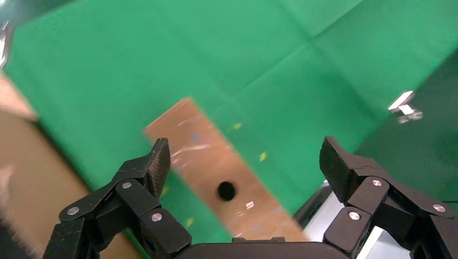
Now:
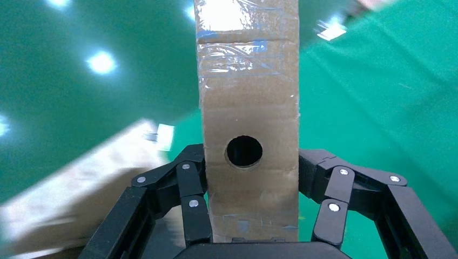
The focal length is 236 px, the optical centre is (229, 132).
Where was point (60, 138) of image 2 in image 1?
out of view
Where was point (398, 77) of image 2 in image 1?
out of view
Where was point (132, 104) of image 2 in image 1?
out of view
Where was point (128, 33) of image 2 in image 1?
out of view
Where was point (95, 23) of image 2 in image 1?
out of view
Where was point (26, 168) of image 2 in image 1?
out of view
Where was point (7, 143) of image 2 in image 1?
out of view
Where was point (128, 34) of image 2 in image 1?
out of view
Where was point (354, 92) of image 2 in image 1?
out of view
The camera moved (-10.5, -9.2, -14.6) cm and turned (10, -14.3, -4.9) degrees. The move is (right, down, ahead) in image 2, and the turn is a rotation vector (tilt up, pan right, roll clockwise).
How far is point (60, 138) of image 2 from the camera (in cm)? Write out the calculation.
Same point in image 1: out of view, so can't triangulate
Estimated depth ≈ 58.3 cm
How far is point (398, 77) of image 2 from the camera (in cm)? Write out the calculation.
Same point in image 1: out of view, so can't triangulate
Estimated depth ≈ 57.1 cm
